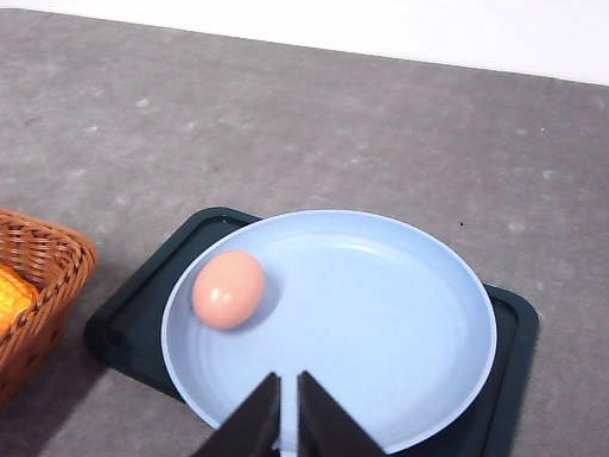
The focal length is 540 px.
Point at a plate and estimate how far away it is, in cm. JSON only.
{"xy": [373, 308], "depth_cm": 35.7}
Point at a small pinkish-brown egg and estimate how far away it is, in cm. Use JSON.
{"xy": [227, 290], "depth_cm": 33.0}
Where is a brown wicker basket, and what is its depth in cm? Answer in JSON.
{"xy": [51, 254], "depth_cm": 34.9}
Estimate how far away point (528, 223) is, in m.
0.429
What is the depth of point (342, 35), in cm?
68.1
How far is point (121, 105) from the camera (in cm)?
60.4
